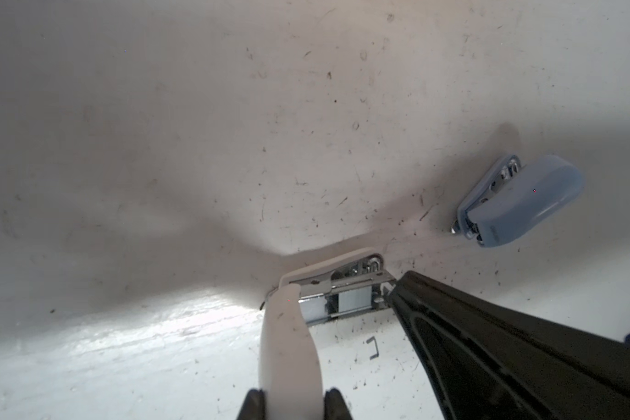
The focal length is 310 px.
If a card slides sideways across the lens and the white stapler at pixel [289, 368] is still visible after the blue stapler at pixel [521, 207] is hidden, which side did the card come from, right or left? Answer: right
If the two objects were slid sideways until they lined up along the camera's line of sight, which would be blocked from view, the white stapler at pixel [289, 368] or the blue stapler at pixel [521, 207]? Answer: the blue stapler
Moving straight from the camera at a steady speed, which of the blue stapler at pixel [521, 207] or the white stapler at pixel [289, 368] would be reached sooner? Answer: the white stapler
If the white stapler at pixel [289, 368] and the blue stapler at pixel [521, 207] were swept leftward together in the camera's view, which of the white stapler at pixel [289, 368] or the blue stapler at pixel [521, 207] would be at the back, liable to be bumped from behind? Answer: the blue stapler
